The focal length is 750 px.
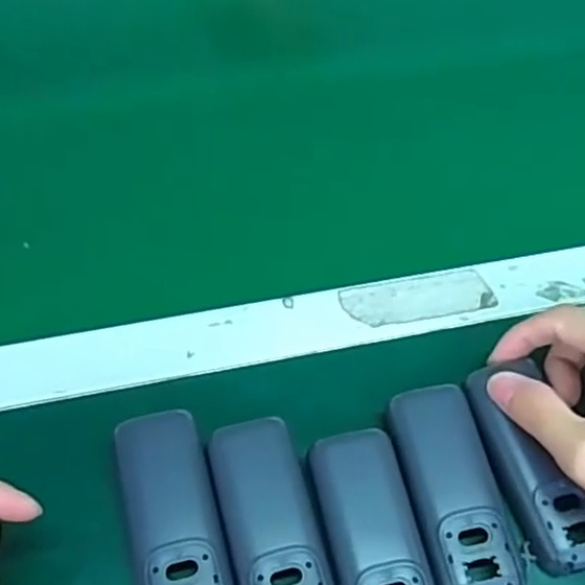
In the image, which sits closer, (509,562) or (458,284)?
(509,562)

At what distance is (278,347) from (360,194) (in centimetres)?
64.9

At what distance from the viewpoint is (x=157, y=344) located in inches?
16.25

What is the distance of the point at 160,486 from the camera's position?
34.5cm

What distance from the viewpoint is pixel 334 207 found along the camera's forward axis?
3.390ft

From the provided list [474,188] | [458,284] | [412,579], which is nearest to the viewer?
[412,579]

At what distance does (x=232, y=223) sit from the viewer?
99.7cm

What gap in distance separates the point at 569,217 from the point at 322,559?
790mm

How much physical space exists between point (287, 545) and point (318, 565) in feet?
0.055

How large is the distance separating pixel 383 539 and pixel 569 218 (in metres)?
0.770

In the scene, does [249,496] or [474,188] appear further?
[474,188]

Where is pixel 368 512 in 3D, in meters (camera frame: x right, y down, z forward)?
(0.036, 0.104, 0.340)

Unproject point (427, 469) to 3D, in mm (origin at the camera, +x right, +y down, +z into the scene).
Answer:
(66, 86, 352)

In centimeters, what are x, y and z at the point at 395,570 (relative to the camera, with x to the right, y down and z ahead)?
(4.6, 12.4, 32.1)

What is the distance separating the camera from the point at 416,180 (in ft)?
3.400

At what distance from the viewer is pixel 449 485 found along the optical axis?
34.7cm

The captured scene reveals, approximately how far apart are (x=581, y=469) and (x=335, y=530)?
11.1 centimetres

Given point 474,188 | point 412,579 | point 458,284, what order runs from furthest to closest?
point 474,188
point 458,284
point 412,579

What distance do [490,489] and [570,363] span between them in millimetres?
80

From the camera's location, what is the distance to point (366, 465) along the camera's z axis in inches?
13.89

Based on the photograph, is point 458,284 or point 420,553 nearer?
point 420,553

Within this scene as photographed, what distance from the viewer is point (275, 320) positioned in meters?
0.424

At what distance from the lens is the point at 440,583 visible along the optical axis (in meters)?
0.323
